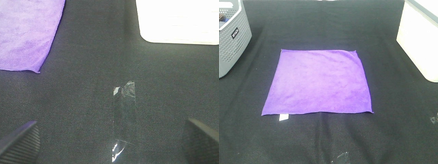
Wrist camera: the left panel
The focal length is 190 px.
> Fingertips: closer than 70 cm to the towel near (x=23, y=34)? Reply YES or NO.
YES
